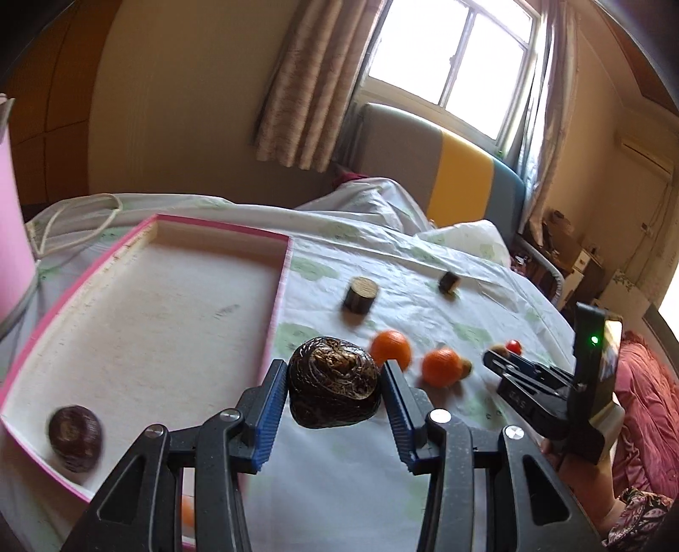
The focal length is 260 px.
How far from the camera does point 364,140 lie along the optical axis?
0.933 meters

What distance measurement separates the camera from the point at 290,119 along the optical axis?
83.6 centimetres

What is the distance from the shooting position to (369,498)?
0.423 feet

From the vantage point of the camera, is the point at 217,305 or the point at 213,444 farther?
the point at 217,305

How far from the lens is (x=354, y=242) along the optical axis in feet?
1.361

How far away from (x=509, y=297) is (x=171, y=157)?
1.442 metres

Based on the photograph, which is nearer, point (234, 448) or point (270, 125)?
point (234, 448)

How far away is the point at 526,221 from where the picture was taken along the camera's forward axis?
124.9 cm

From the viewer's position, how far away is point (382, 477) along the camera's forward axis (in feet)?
0.472

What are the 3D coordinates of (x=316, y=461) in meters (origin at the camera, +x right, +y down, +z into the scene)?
(-0.011, 0.105, 0.143)

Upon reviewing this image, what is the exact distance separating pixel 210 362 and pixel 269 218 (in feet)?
0.851

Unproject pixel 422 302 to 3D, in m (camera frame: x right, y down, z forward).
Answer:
(0.121, 0.007, 0.343)

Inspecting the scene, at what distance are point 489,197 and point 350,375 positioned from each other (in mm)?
1464

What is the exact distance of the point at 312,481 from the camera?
0.431 ft

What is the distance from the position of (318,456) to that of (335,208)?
0.711 m

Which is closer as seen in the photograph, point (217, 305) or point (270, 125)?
point (217, 305)

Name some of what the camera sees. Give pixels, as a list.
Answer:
- pink-rimmed tray [280, 272]

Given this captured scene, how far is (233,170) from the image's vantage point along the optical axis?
107.3 centimetres
